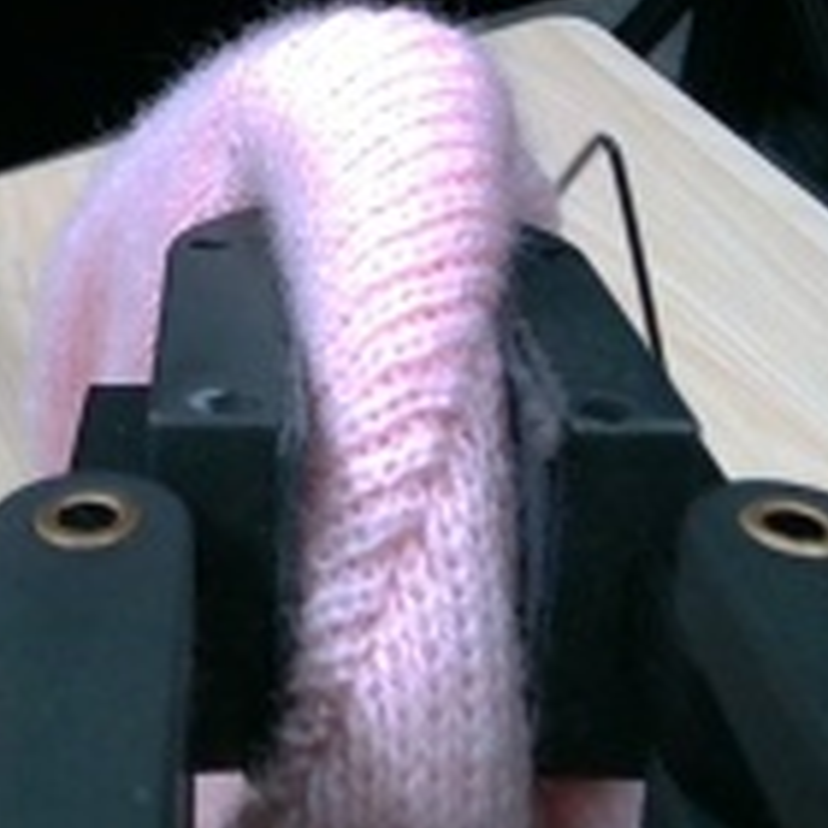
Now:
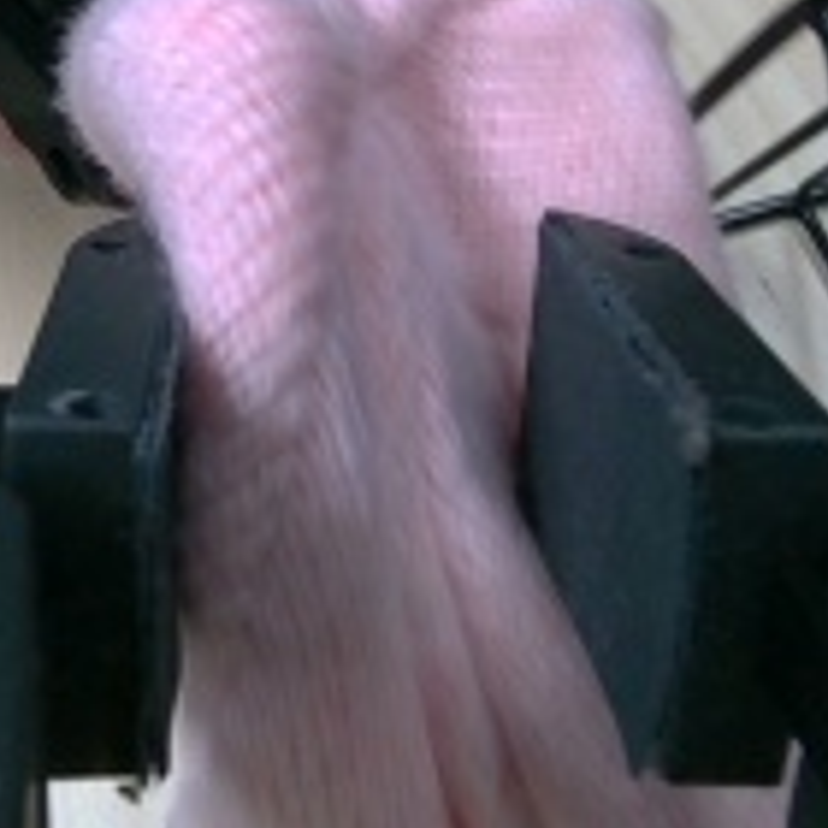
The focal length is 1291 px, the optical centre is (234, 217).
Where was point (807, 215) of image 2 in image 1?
hidden
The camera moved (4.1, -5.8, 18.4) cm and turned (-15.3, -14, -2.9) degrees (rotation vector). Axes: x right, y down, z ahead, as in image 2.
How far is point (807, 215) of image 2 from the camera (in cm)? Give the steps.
Same point in image 1: hidden, so can't triangulate
Depth by eye ≈ 30.2 cm
